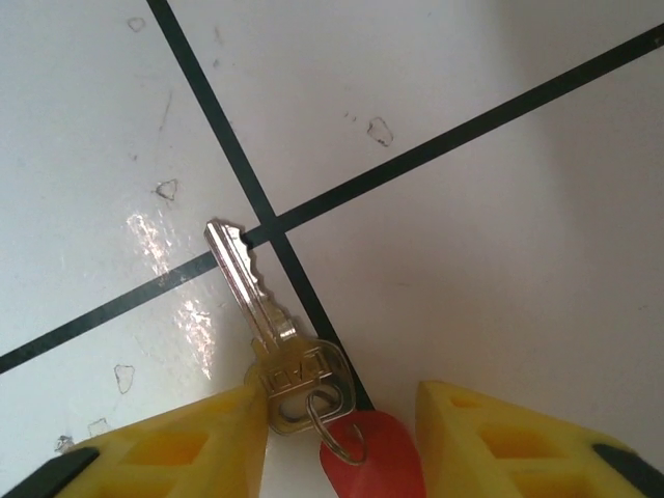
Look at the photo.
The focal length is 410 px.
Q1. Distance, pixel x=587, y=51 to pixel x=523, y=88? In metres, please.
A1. 0.014 m

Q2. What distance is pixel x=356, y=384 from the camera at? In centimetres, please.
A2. 9.6 cm

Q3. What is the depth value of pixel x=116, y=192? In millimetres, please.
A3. 92 mm

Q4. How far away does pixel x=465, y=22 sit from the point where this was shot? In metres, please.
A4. 0.082 m

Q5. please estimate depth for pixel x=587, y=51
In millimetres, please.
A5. 82 mm

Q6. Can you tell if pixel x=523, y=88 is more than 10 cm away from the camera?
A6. no

